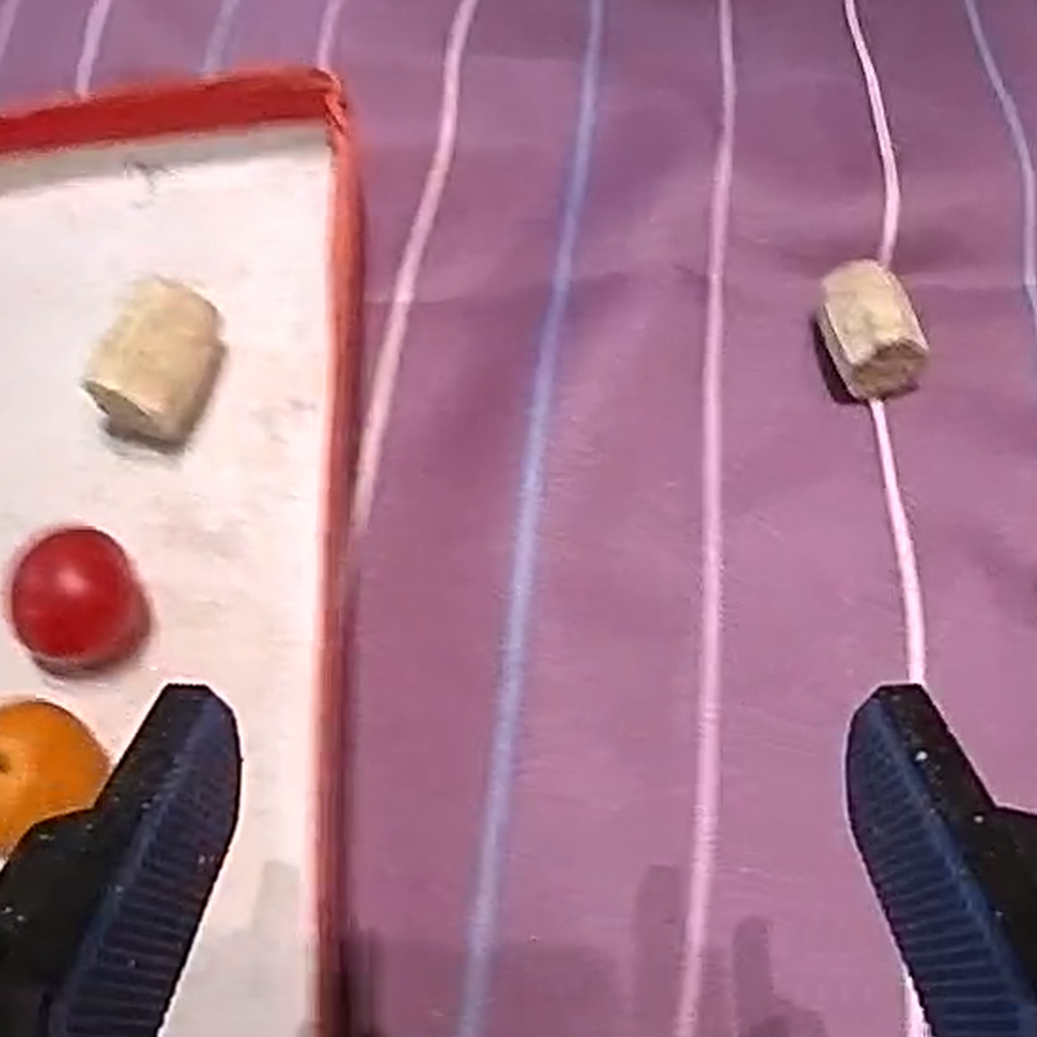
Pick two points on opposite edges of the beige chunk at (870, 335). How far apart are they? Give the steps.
Real size: about 3.4 cm
Opposite edges: (846, 264), (892, 396)
Size in pixels = sqrt((892 - 846)^2 + (396 - 264)^2) = 140 px
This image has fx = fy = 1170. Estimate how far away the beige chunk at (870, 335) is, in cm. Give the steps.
Depth = focal length * real size / size in pixels = 1170 * 3.4 / 140 = 28.4 cm
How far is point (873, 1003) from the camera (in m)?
0.201
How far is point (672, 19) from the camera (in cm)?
36.9
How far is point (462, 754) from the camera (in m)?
0.237
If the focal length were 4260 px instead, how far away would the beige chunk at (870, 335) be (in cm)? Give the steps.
Depth = focal length * real size / size in pixels = 4260 * 3.4 / 140 = 103.5 cm
